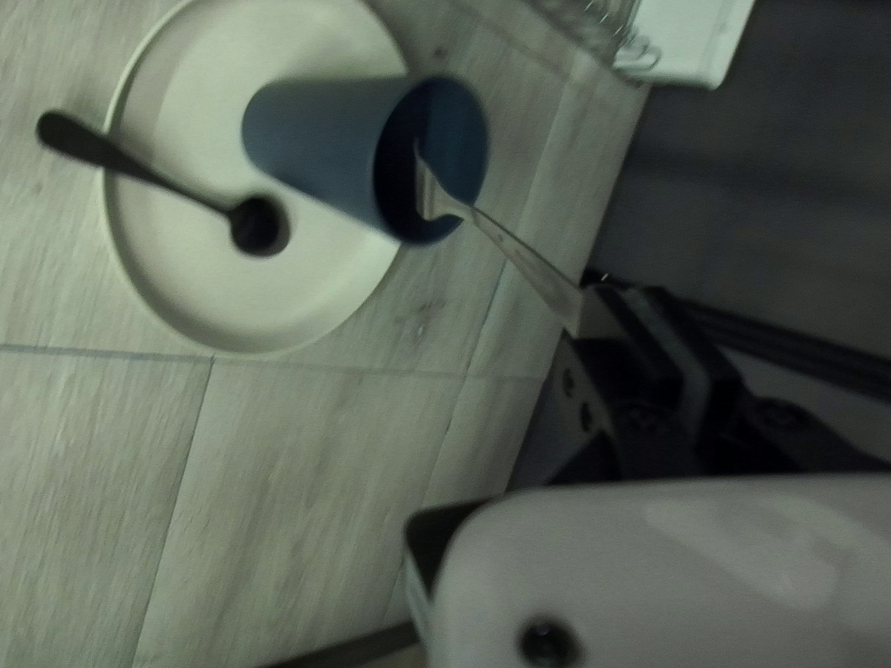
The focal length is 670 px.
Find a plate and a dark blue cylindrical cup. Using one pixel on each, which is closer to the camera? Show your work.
Plate: at (250, 305), depth ≈ 48.8 cm
Dark blue cylindrical cup: at (333, 133), depth ≈ 35.4 cm
Comparison: 35.4 < 48.8
Closer to the camera: dark blue cylindrical cup
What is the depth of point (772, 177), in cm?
70.4
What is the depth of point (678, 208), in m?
0.776
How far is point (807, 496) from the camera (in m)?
0.082
